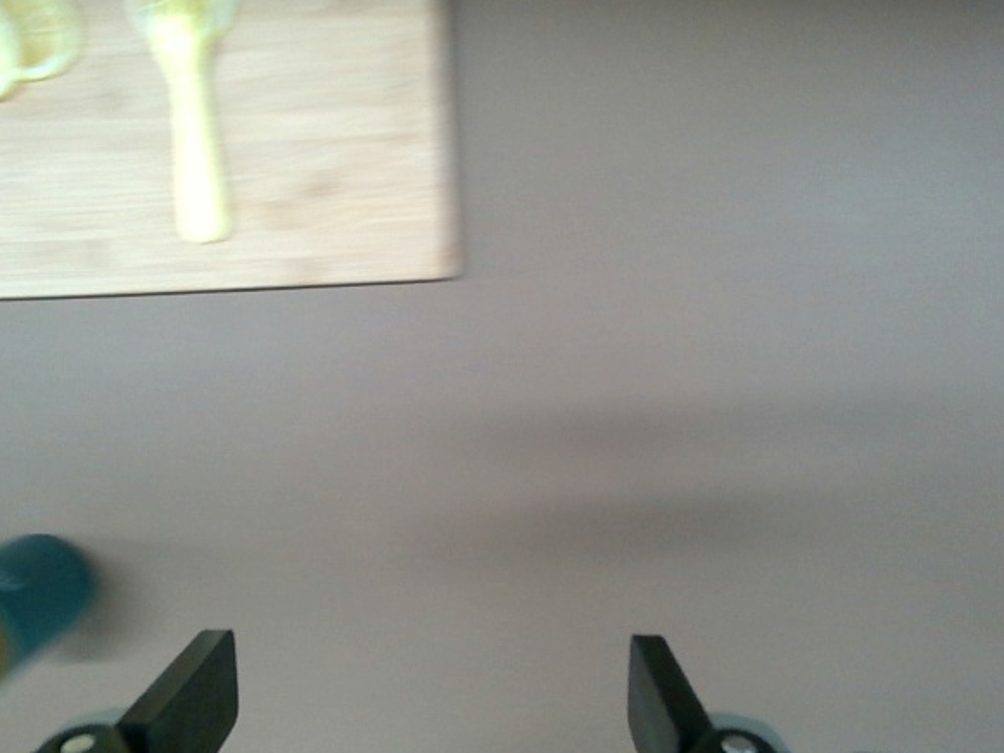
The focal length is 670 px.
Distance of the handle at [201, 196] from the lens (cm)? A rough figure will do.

45 cm.

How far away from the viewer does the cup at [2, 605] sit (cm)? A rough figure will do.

41 cm.

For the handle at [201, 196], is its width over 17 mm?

Yes.

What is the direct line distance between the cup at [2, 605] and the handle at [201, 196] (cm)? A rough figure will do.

29 cm.

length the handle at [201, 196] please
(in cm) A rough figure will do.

11 cm.

